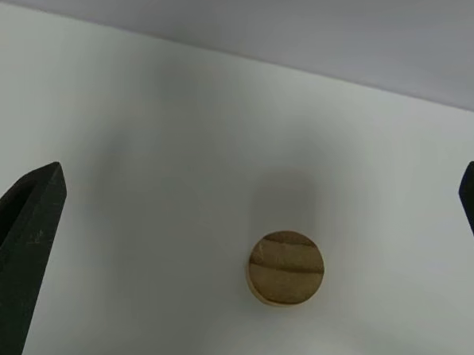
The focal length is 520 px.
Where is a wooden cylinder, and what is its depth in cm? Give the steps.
Location: (285, 268)
Edges: (246, 268), (324, 268)
Span in pixels = 324 - 246 = 78 px
Actual span ≈ 3.5 cm
Depth = focal length * actual span / span in pixels = 520 * 3.5 / 78 = 23.3 cm
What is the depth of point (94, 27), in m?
0.286
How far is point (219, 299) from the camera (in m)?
0.242
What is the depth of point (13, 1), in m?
0.283
